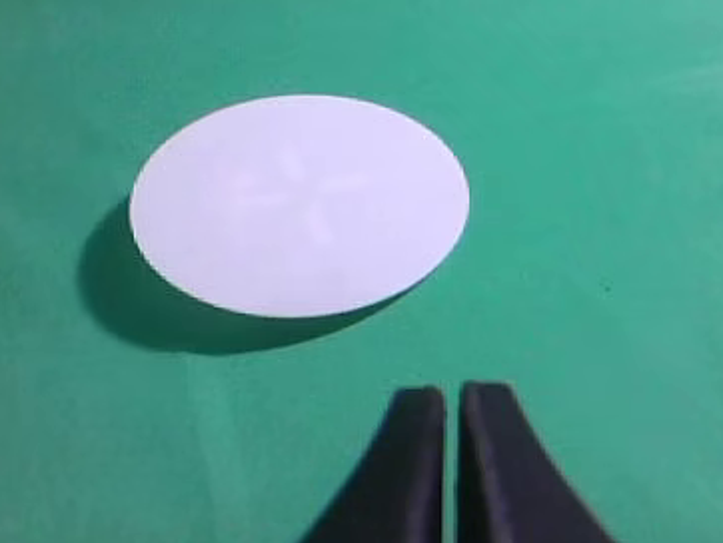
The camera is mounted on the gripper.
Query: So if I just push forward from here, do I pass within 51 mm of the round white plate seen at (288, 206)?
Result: no
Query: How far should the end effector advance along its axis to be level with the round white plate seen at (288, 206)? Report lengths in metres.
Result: approx. 0.221 m
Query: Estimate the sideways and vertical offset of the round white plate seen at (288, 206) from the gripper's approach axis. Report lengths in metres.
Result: left 0.056 m, then down 0.053 m
